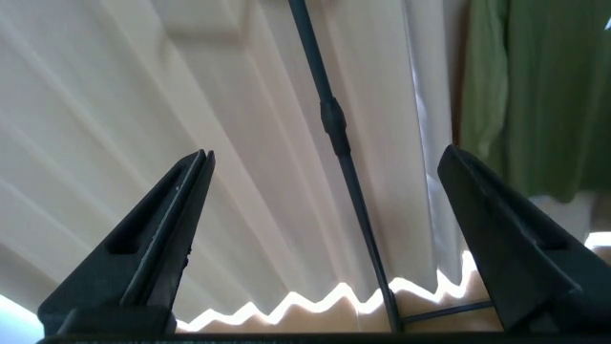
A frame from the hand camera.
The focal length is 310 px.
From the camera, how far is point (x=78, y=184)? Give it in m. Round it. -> 0.82 meters
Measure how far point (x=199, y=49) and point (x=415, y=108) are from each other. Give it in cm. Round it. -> 44 centimeters
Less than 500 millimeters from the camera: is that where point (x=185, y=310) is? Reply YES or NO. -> NO
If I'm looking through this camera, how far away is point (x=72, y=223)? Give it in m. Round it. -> 0.92 meters
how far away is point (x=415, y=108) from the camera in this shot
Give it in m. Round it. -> 0.64 meters
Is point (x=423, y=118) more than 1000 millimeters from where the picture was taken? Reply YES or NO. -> NO
